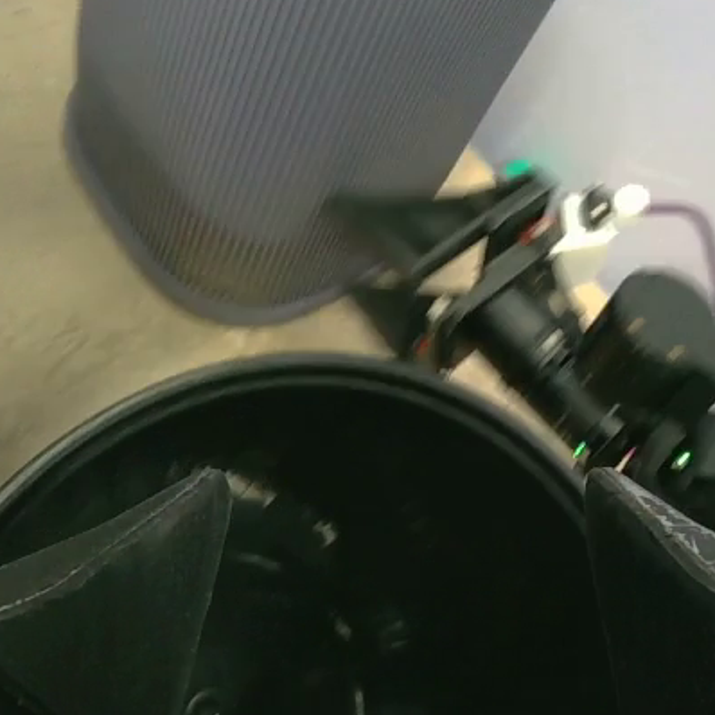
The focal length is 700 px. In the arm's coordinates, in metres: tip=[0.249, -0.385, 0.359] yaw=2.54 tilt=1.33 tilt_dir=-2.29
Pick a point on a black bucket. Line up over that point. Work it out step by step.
Black bucket: pixel (385, 494)
Going straight down, the gripper lands at: (189, 640)
Offset right in the picture: about 0.055 m
Offset up in the picture: about 0.049 m
Picture right, in the arm's axes = (cos(yaw), sin(yaw)) = (cos(2.54), sin(2.54)) = (-0.824, 0.566)
Picture up, in the arm's axes = (-sin(yaw), cos(yaw)) = (-0.566, -0.824)
Move = offset right * picture right + offset up * picture up = 0.055 * (-0.824, 0.566) + 0.049 * (-0.566, -0.824) = (-0.073, -0.009) m
New position = tip + move = (0.249, -0.385) + (-0.073, -0.009) = (0.176, -0.394) m
Distance to move = sqrt((-0.073)^2 + (-0.009)^2) = 0.074 m
Lined up before moving (within 0.02 m)? 0.074 >= 0.02, so no
